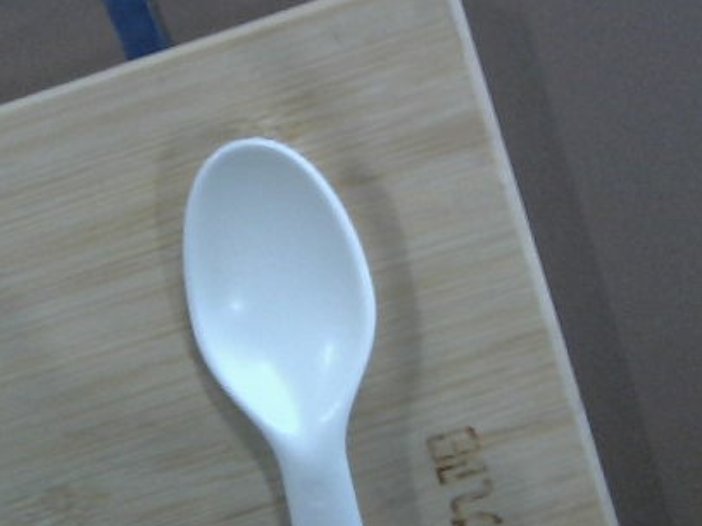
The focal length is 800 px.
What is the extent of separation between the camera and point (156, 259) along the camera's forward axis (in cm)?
15.3

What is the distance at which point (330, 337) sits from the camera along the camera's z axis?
0.483 ft

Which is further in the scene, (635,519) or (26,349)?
(635,519)

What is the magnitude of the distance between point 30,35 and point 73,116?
0.026 meters

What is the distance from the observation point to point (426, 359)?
15.7cm

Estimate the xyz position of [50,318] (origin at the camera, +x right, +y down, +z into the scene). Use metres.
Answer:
(-0.058, 0.011, 0.155)

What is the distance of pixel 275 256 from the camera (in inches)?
5.73

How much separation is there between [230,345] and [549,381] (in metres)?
0.062

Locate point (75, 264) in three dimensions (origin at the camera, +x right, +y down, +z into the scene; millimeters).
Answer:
(-53, 0, 153)

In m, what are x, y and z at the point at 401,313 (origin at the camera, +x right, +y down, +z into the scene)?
(0.010, 0.010, 0.155)

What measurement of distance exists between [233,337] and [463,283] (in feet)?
0.145

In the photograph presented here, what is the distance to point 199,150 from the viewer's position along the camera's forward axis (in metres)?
0.149

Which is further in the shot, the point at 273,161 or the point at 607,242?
the point at 607,242

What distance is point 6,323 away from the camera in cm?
15.5

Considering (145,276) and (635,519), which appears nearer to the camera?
(145,276)

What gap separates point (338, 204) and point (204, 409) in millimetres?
49

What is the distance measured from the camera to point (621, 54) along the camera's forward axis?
16.2 cm

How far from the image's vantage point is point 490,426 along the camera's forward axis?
0.159 m

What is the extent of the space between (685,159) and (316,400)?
0.297ft

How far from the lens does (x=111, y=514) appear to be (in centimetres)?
16.2

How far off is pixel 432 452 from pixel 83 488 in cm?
6.9
